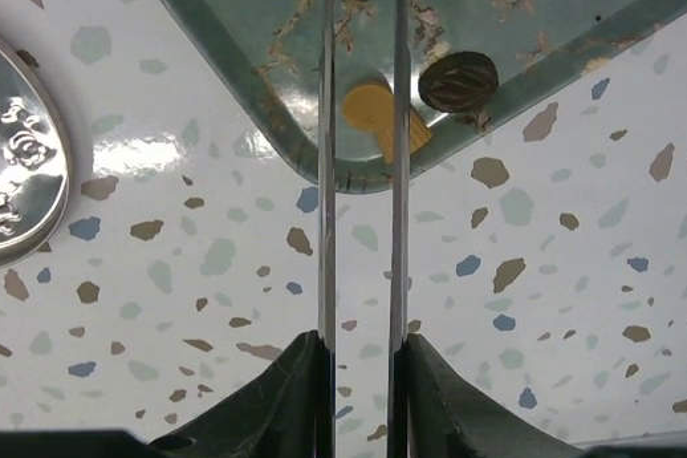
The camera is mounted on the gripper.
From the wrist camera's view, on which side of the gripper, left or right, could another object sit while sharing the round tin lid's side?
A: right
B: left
B
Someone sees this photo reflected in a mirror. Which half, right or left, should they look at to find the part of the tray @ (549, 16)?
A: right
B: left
B
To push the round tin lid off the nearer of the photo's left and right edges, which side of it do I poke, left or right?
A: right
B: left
A
